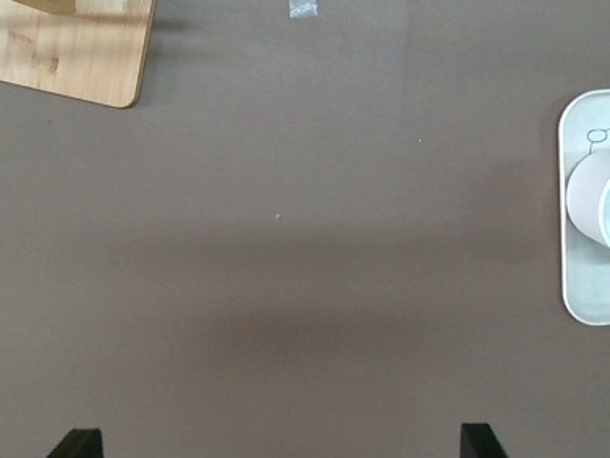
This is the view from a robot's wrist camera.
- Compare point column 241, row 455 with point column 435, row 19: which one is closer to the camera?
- point column 435, row 19
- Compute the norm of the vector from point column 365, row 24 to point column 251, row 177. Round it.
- around 17cm
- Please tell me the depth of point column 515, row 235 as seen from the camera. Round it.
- around 56cm
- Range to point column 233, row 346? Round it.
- around 59cm
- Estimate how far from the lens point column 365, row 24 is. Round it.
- around 53cm
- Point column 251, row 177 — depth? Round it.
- around 55cm
